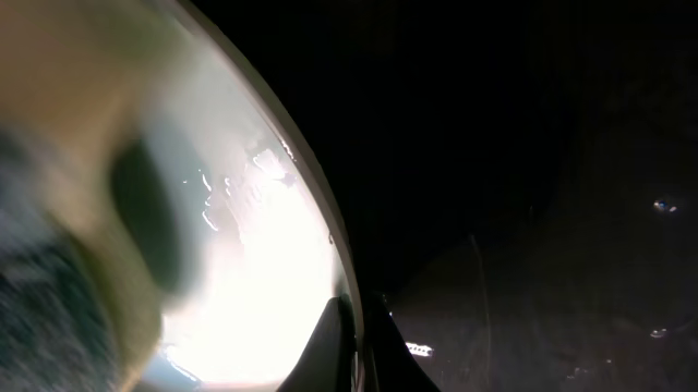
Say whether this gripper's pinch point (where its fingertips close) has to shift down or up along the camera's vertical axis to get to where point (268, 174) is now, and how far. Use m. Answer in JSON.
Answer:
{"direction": "up", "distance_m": 0.040}

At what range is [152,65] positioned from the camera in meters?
0.083

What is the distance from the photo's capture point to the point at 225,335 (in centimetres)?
12.4

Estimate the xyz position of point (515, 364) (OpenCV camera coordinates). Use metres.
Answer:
(0.052, 0.052, 0.107)

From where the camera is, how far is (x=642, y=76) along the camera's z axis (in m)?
0.061

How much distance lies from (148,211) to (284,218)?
4.3 cm

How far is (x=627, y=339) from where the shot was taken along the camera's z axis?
9.2cm

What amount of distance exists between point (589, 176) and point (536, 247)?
0.068 feet

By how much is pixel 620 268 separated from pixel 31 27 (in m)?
0.147

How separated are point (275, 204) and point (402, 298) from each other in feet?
0.150

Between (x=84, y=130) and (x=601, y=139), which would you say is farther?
(x=84, y=130)

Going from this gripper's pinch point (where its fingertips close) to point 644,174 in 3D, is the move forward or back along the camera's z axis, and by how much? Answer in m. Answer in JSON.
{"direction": "back", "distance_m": 0.025}

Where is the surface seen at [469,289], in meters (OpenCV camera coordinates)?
(0.033, 0.026, 0.096)

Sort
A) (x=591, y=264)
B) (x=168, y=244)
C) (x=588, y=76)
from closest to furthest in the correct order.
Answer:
1. (x=588, y=76)
2. (x=591, y=264)
3. (x=168, y=244)

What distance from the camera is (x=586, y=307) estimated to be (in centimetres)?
9.0

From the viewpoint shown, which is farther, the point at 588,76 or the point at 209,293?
the point at 209,293

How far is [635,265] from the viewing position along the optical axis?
81 millimetres

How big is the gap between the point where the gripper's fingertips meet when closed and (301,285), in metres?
0.016

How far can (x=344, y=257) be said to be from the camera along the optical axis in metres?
0.087

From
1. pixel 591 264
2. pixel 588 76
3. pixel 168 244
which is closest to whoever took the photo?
pixel 588 76

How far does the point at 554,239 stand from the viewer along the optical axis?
0.268 feet

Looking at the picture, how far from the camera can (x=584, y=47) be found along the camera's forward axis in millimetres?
61

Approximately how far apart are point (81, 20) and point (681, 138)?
126 millimetres

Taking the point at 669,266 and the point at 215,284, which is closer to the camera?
the point at 669,266

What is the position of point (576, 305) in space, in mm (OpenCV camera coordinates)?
(59, 29, 90)

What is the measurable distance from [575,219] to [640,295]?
0.028m

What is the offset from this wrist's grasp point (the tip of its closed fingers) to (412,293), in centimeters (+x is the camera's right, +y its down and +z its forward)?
(1.9, -0.7, 0.6)
